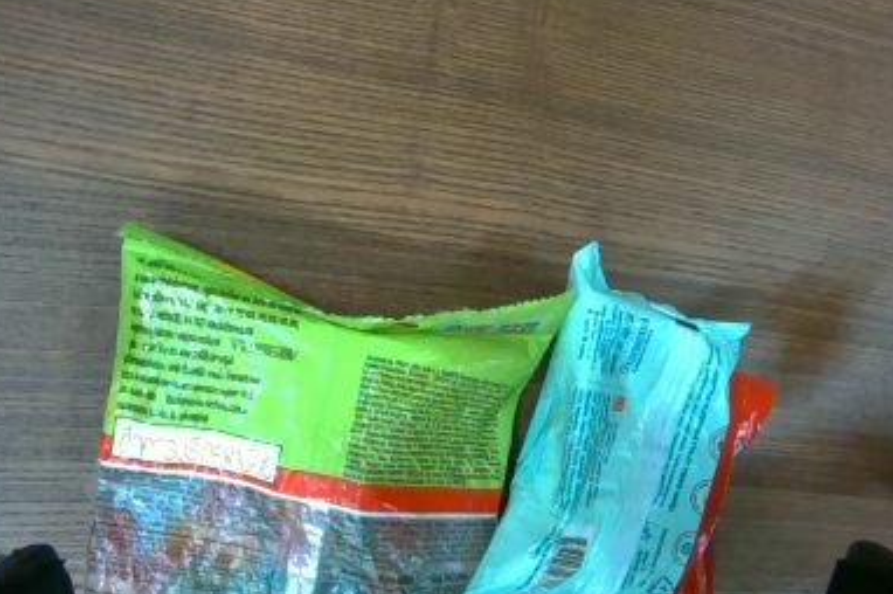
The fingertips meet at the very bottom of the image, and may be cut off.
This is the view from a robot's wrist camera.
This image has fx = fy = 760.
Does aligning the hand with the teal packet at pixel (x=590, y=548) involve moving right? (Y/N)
Y
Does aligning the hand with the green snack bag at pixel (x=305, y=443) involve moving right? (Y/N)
N
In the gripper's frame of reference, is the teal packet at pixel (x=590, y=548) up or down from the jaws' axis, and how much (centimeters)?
down 10.5 centimeters
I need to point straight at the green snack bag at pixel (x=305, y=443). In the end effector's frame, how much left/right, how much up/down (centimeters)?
left 4.5 centimeters, down 6.3 centimeters
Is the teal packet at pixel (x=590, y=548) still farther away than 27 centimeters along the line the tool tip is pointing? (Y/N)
N
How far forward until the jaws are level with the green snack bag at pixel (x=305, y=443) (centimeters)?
11.9 centimeters
